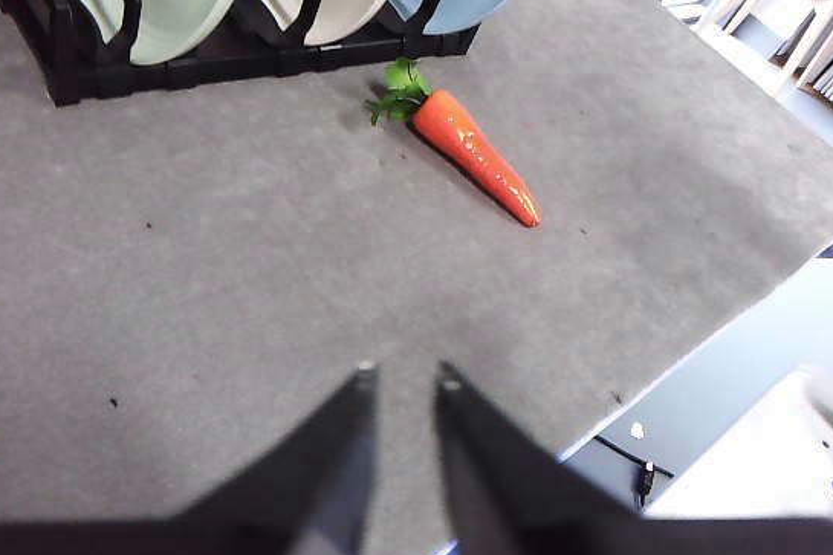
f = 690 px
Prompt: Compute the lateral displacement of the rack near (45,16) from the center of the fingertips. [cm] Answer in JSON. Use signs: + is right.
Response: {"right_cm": -23.5}

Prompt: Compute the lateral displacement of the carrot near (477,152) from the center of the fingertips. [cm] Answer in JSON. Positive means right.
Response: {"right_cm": 5.7}

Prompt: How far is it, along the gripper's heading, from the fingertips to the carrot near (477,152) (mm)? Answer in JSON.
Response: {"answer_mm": 435}

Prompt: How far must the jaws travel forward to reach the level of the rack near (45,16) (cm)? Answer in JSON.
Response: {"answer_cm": 36.2}

